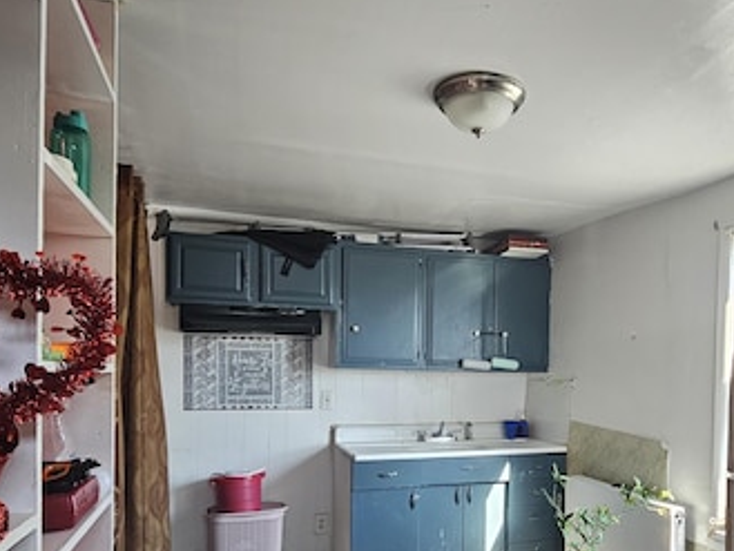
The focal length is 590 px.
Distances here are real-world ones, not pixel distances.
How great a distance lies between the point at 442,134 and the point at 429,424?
2.16 metres

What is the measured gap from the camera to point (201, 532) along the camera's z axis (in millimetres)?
3510

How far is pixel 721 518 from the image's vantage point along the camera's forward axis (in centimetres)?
229

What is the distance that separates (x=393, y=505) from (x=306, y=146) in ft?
6.45

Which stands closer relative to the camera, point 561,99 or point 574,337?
point 561,99

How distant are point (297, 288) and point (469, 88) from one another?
1916mm

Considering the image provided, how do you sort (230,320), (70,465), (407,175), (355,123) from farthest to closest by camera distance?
(230,320) → (407,175) → (355,123) → (70,465)

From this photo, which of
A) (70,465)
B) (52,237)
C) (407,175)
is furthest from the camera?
(407,175)

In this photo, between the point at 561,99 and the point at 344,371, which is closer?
the point at 561,99

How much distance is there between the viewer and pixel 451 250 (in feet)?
12.5

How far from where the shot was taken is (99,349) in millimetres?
998

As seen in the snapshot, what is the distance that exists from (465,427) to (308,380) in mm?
1125

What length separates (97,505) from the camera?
55.9 inches

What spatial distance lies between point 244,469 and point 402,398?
1.09 metres

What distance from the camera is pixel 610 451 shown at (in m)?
3.09

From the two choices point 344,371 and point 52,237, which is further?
point 344,371

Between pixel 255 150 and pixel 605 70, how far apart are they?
1489 mm

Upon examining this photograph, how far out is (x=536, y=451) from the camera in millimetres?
3434

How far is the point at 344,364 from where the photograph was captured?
363 centimetres

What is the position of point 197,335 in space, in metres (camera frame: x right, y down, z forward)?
(-0.98, 0.39, 3.70)

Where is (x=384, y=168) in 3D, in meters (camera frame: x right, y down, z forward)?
(0.11, -0.46, 2.84)

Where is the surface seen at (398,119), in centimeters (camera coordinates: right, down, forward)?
(14, -55, 229)

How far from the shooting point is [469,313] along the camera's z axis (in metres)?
3.78
